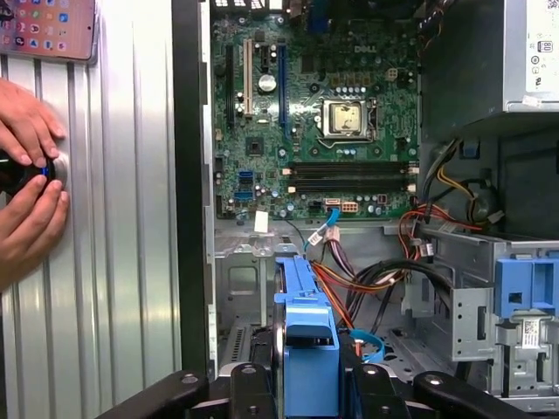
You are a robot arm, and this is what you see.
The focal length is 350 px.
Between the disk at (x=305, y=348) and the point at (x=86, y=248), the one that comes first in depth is the disk at (x=305, y=348).
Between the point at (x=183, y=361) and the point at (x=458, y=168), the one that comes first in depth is the point at (x=183, y=361).
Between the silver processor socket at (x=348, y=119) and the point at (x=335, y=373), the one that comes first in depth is the point at (x=335, y=373).
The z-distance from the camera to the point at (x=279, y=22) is 39.9cm.
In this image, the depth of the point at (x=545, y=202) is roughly 34.7cm.
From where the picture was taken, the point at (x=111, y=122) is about 42.0cm away.
